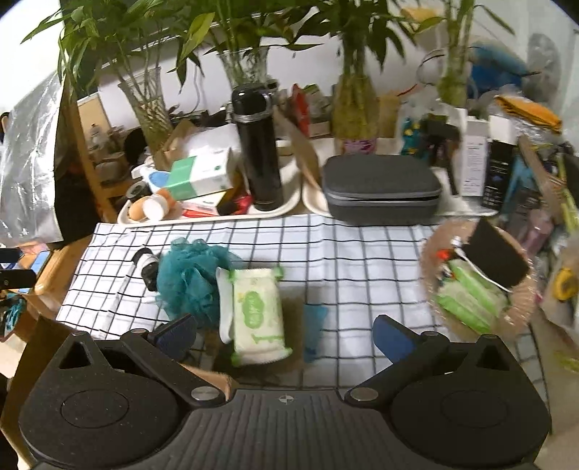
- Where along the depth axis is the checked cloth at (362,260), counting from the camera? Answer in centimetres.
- 41.4 centimetres
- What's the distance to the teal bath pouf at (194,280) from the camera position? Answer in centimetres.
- 31.4 centimetres
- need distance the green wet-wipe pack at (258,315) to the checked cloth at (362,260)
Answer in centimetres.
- 20.4 centimetres
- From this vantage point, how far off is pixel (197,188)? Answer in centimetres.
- 50.2 centimetres
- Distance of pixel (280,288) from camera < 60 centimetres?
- yes
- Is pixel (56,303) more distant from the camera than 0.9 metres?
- no
